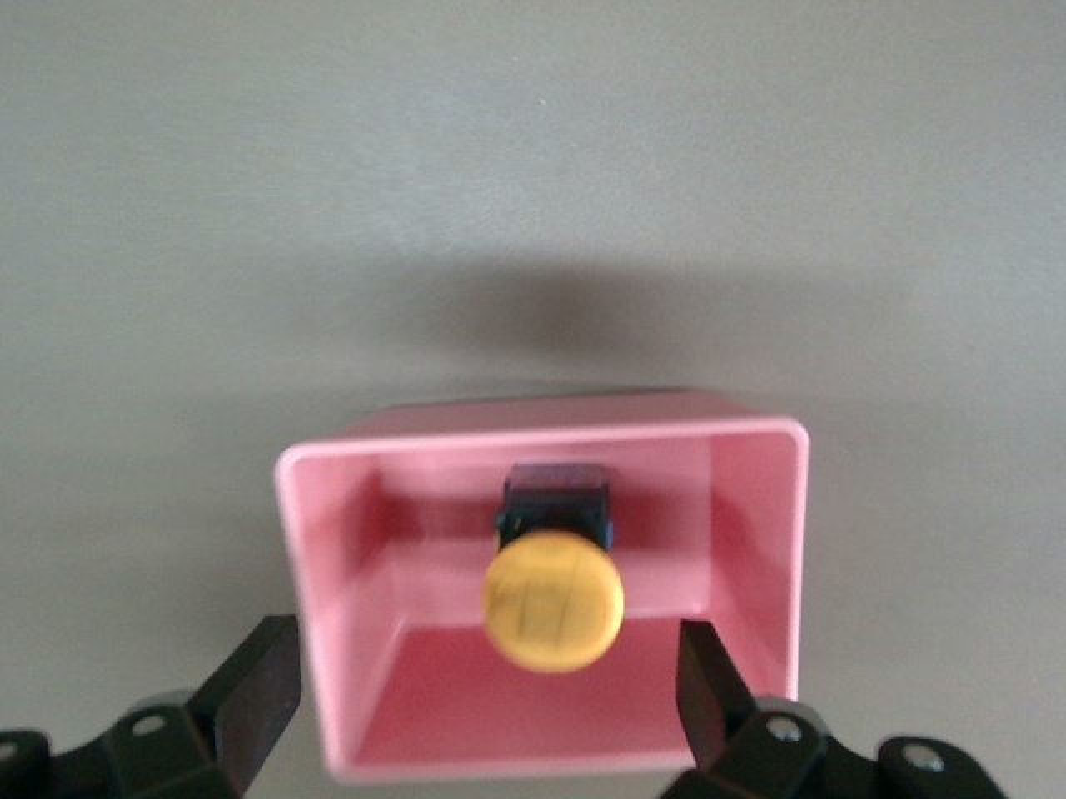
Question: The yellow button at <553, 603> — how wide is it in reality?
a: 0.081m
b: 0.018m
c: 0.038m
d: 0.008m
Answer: c

